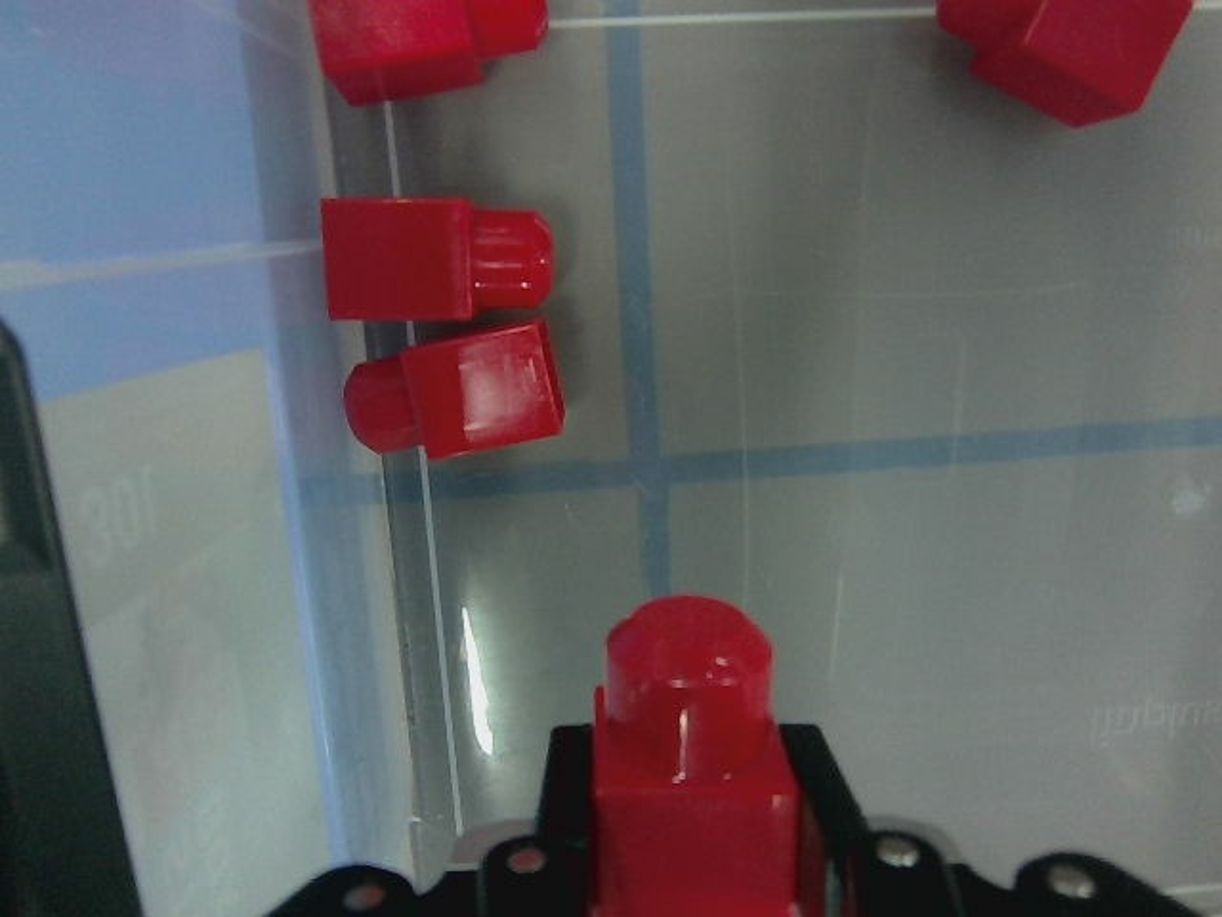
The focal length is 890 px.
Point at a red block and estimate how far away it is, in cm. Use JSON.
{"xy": [405, 258], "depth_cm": 22.7}
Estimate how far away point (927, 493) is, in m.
0.29
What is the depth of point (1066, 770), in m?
0.32
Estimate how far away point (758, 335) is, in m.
0.28
